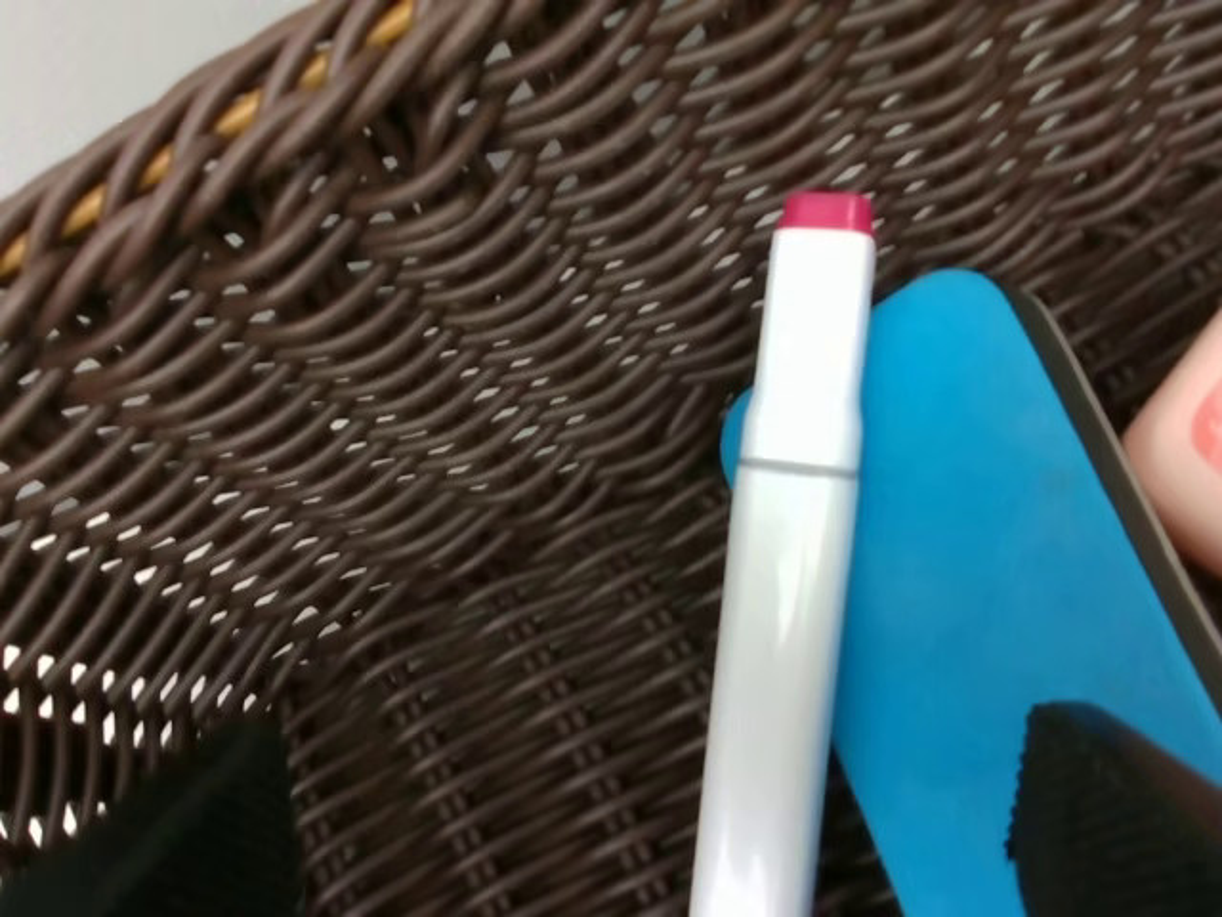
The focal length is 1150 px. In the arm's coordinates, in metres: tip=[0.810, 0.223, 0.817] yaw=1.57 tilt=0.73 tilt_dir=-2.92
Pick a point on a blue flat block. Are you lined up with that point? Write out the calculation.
Blue flat block: pixel (974, 575)
Spot straight below the gripper: (691, 759)
Gap right in the image ≈ 0.037 m
Gap up in the image ≈ 0.022 m
Image right, in the arm's axes = (cos(yaw), sin(yaw)) = (cos(1.57), sin(1.57)) = (0.001, 1.000)
Image up, in the arm's axes = (-sin(yaw), cos(yaw)) = (-1.000, 0.001)
Move = gap right × image right + gap up × image up = 0.037 × (0.001, 1.000) + 0.022 × (-1.000, 0.001) = (-0.022, 0.037) m
Goal = tip + move = (0.810, 0.223) + (-0.022, 0.037) = (0.788, 0.260) m
Distance to move = √((-0.022)² + 0.037²) = 0.043 m
Lined up (within 0.02 m)? 0.043 ≥ 0.02, so no
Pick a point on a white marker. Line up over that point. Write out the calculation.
White marker: pixel (793, 575)
Spot straight below the gripper: (691, 759)
Gap right in the image ≈ 0.015 m
Gap up in the image ≈ 0.022 m
Image right, in the arm's axes = (cos(yaw), sin(yaw)) = (cos(1.57), sin(1.57)) = (0.001, 1.000)
Image up, in the arm's axes = (-sin(yaw), cos(yaw)) = (-1.000, 0.001)
Move = gap right × image right + gap up × image up = 0.015 × (0.001, 1.000) + 0.022 × (-1.000, 0.001) = (-0.022, 0.015) m
Goal = tip + move = (0.810, 0.223) + (-0.022, 0.015) = (0.788, 0.238) m
Distance to move = √((-0.022)² + 0.015²) = 0.027 m
Already lined up (within 0.02 m)? 0.027 ≥ 0.02, so no
